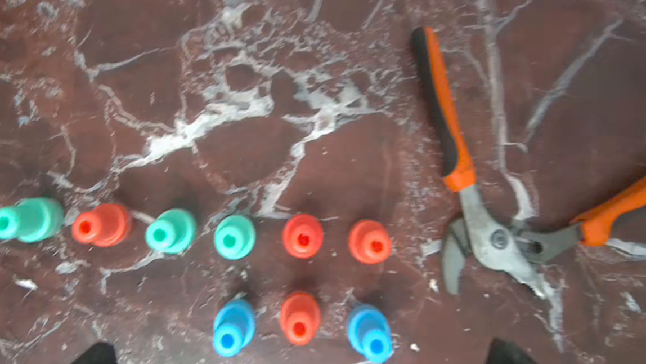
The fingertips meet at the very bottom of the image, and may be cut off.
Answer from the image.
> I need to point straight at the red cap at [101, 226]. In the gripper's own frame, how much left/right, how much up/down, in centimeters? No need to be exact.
Left by 12 centimeters, down by 5 centimeters.
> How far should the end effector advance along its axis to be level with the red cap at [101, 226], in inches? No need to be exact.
5 inches.
